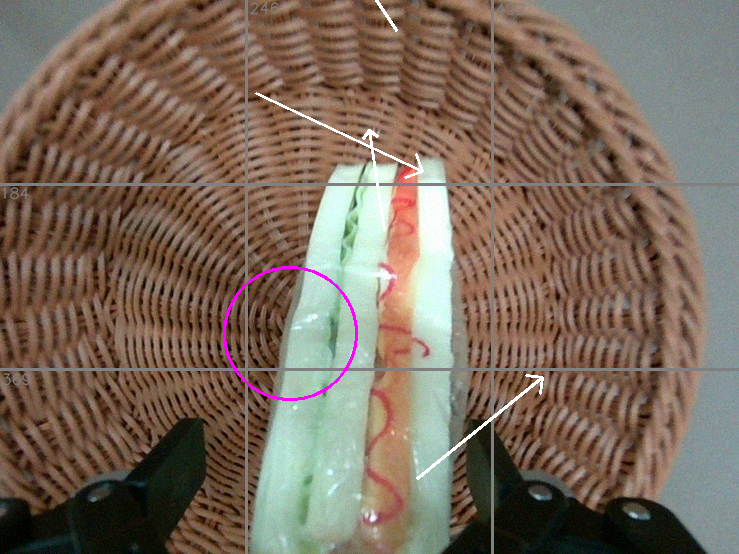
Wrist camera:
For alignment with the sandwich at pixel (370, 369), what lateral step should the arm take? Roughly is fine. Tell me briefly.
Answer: My estimate is 1 cm right.
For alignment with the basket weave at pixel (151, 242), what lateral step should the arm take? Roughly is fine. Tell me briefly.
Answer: From here, 9 cm left.
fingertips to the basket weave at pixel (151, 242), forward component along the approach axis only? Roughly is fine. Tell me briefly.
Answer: 6 cm more.
